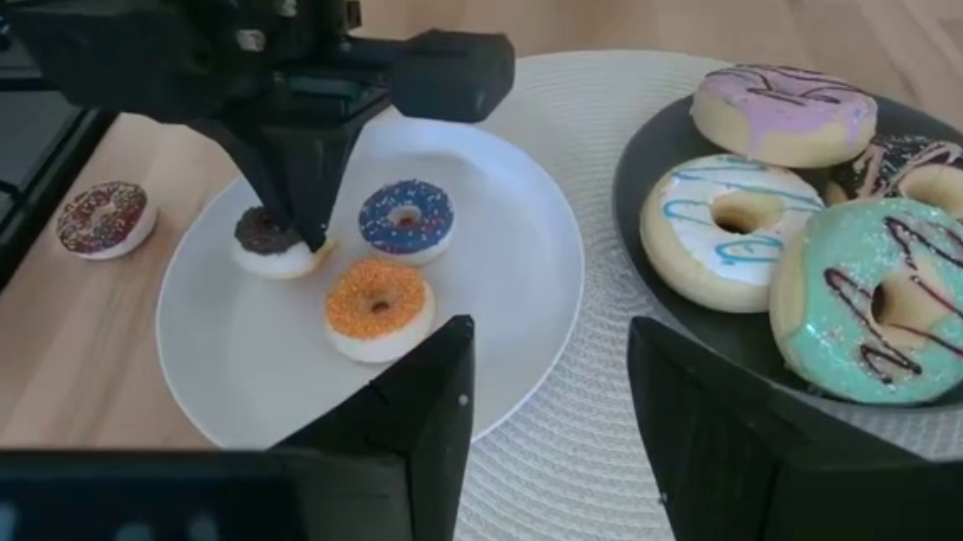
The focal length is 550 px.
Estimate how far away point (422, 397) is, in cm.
7.5
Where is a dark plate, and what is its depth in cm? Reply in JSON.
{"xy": [668, 141], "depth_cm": 28.4}
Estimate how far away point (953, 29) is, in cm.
36.2
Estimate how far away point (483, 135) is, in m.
0.291
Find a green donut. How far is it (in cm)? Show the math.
Location: (891, 355)
Opposite edges: (882, 200), (882, 404)
Span in the image = 404 - 200 = 204 px
True span ≈ 7.4 cm
Distance from the camera = focal length * true span / span in the image = 550 * 7.4 / 204 = 20.0 cm
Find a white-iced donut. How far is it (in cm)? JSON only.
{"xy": [730, 205], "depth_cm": 25.1}
